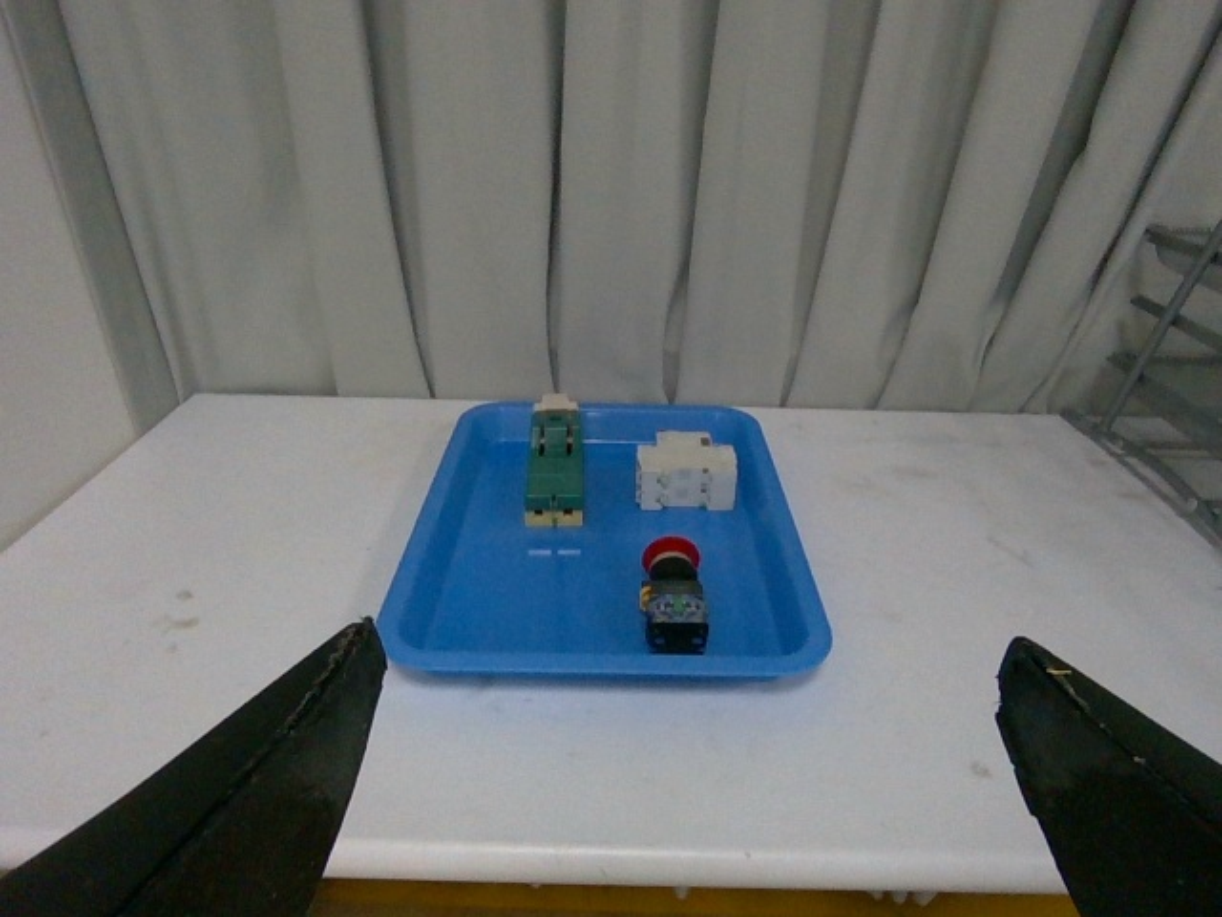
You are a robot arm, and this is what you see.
closer to viewer the switch vs the button - The button.
the switch grip opening - 4.3 centimeters.
the terminal block grasp width - 7.5 centimeters.
the terminal block near [686, 476] ↔ the blue tray near [518, 595] distance - 16.1 centimeters.
depth to the blue tray - 50.7 centimeters.
the terminal block distance from lens - 58.3 centimeters.
